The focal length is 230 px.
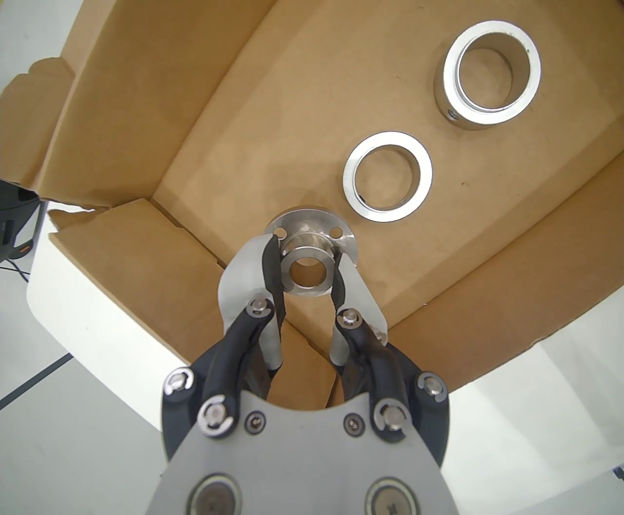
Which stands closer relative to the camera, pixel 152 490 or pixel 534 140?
pixel 534 140

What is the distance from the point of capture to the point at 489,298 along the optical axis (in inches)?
5.05

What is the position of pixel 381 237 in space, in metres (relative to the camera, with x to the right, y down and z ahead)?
(0.052, -0.016, 0.155)

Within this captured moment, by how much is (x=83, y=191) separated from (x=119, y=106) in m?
0.061

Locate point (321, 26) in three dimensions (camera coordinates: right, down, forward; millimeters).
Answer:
(10, -131, 123)

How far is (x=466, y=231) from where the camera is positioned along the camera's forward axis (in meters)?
0.143

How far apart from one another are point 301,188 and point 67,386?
0.616 m

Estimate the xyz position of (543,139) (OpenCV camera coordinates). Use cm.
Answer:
(13.3, -6.7, 11.8)

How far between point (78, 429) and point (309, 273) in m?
0.591

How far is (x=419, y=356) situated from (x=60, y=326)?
1.249 ft

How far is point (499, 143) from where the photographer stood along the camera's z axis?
124 mm

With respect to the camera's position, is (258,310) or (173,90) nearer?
(258,310)

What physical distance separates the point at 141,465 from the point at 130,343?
39.1 centimetres

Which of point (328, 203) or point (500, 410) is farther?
point (500, 410)

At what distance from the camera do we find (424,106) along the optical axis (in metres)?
0.126

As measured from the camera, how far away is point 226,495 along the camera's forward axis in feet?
0.150

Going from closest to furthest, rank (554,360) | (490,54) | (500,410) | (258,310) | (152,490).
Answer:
(258,310) < (490,54) < (554,360) < (500,410) < (152,490)

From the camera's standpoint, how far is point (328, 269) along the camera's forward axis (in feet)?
0.398

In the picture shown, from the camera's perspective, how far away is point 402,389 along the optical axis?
0.066 metres

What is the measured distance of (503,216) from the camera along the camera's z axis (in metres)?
0.136

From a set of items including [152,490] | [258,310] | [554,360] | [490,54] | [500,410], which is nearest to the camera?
[258,310]

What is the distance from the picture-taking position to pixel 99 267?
0.431ft

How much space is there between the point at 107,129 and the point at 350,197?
14.3 centimetres
